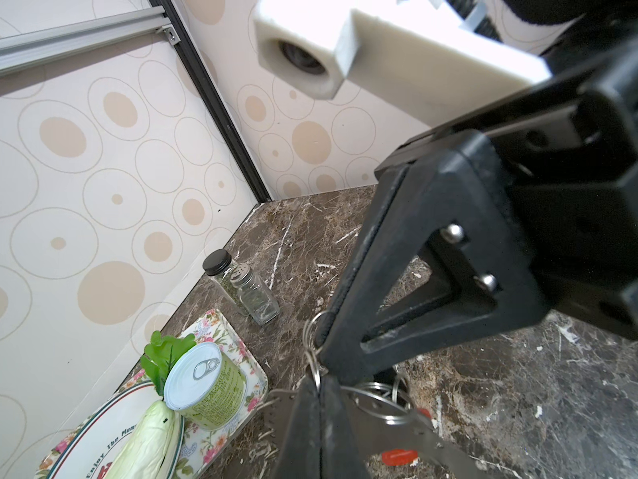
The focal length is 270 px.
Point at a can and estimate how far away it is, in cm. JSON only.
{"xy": [205, 386], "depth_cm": 29.8}
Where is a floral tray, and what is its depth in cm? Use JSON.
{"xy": [210, 328], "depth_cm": 45.4}
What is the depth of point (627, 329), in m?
0.072
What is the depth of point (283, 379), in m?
0.339
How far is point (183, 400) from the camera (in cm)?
29.4
